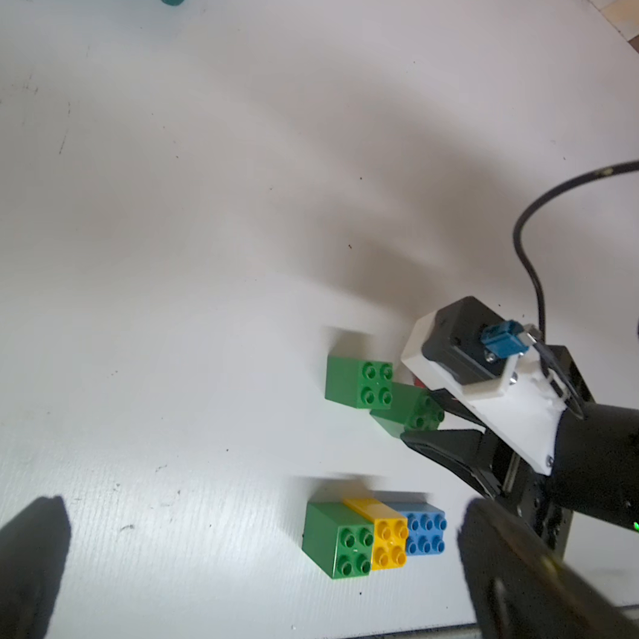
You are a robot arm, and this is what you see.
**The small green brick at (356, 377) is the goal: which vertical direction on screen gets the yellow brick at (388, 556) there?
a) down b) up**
b

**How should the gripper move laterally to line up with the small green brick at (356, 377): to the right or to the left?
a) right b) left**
a

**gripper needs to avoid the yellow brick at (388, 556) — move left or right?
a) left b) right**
a

